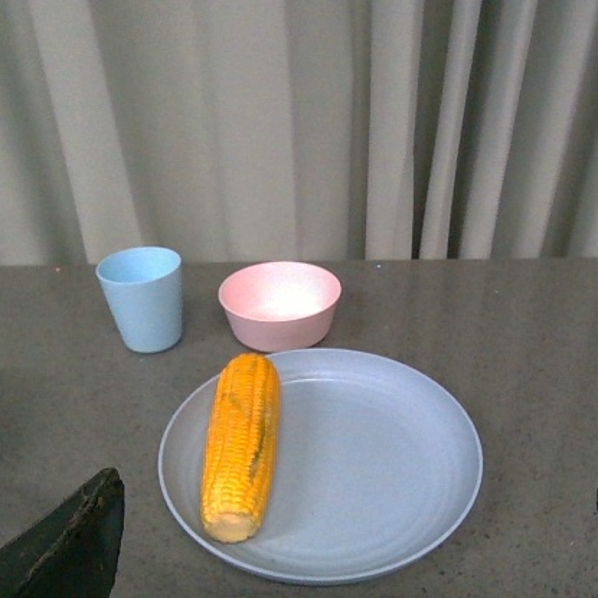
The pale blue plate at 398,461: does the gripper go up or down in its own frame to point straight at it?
It's down in the gripper's frame.

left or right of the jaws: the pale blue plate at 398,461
Right, no doubt.

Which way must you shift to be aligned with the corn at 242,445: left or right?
The corn at 242,445? left.

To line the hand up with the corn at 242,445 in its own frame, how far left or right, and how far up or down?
Move 0.053m to the left and 0.170m down.

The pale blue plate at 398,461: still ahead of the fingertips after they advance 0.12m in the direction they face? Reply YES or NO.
YES

